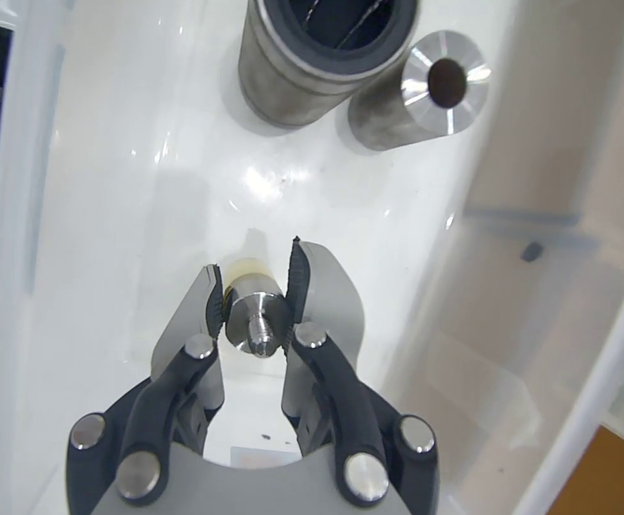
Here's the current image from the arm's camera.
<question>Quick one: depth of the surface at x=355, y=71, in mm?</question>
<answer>Close to 94 millimetres.</answer>
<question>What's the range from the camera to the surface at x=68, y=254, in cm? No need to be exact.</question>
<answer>I'd estimate 14 centimetres.</answer>
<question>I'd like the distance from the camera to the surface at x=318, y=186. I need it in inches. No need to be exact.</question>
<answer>Maybe 7 inches.</answer>
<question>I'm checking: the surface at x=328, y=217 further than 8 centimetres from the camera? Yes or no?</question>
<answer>yes</answer>
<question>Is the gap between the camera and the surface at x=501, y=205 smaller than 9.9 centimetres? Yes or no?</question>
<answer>no</answer>
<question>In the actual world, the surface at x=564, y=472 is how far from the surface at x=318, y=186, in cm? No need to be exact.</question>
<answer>Looks like 16 centimetres.</answer>
